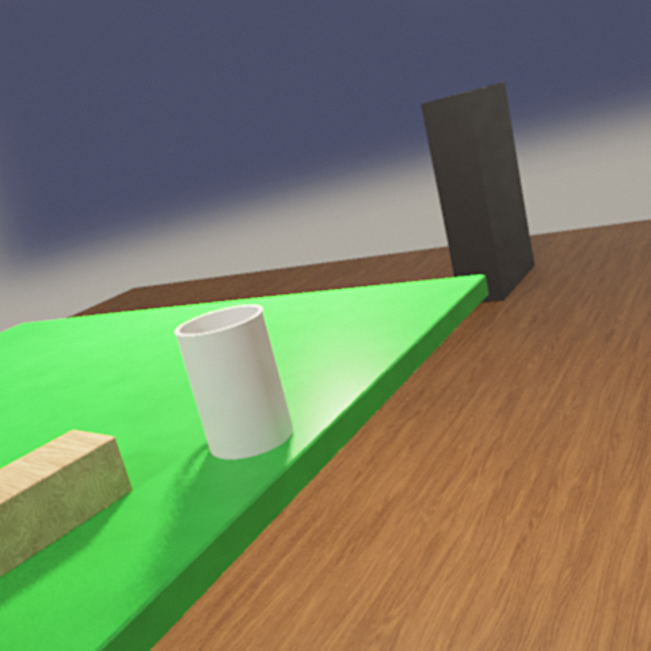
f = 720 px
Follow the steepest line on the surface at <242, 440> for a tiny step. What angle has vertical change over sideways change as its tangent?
roughly 90°

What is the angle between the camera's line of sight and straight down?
roughly 75°

